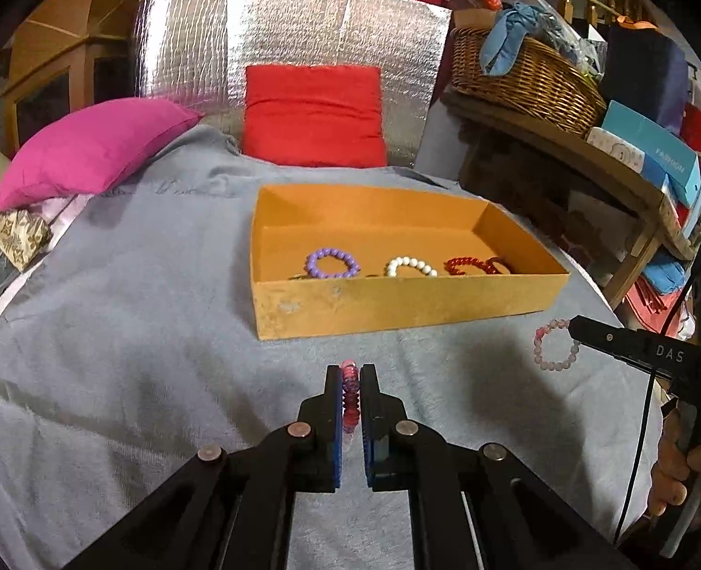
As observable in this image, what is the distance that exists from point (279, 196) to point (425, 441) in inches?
13.44

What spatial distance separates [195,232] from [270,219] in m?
0.106

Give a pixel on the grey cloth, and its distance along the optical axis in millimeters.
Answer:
[113, 352], 189 millimeters

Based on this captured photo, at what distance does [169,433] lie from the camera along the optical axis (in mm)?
156

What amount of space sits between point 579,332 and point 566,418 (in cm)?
11.2

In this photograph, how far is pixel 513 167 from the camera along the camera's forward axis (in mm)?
896

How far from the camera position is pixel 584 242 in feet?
2.083

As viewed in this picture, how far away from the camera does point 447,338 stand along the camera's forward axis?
26.1 cm

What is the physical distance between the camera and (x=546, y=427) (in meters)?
0.193

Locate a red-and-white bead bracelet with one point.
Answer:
(350, 399)

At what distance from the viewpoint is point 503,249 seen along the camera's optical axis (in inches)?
15.79

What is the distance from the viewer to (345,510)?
0.139m

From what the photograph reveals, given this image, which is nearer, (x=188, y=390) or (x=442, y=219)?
(x=188, y=390)

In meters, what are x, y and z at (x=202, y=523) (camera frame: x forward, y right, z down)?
(0.038, -0.031, 0.049)

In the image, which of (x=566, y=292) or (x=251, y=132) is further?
(x=251, y=132)

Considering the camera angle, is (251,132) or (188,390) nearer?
(188,390)

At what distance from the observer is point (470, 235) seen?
0.446m

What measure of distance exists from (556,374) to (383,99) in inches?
36.19

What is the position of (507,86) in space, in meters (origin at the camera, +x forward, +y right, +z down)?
(0.498, 0.384, -0.491)
